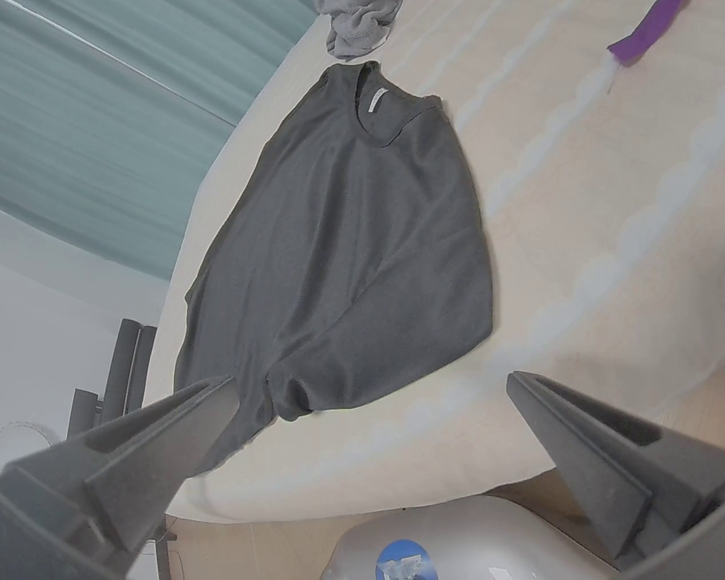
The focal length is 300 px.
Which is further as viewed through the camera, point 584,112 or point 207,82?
point 207,82

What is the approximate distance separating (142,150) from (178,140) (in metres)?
0.266

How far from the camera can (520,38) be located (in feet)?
0.527

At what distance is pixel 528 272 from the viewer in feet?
0.446

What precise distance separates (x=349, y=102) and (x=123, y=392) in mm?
2433

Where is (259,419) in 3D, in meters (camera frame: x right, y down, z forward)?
(-0.097, 0.126, 0.271)

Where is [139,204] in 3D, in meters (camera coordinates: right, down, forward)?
(-1.589, -0.541, 1.736)

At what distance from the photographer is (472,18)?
0.206 metres

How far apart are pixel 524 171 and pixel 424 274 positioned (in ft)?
0.275

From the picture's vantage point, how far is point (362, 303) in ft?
0.658

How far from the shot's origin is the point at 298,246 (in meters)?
0.312

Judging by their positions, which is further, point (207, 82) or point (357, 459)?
point (207, 82)

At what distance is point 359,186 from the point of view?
0.259m

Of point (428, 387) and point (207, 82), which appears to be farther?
point (207, 82)

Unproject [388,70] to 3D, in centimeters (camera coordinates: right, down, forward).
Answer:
(3.1, -25.9, 29.1)

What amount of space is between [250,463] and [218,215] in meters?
0.610

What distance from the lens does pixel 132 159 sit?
4.797 ft

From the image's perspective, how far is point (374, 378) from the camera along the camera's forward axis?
0.181 m

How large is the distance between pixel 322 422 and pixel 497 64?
1.006 feet

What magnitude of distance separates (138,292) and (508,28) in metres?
2.861

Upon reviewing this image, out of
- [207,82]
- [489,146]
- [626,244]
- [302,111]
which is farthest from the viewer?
[207,82]

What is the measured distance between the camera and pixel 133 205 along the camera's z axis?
5.653 ft

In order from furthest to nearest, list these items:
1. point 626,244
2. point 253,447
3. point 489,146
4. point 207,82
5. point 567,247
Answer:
1. point 207,82
2. point 253,447
3. point 489,146
4. point 567,247
5. point 626,244
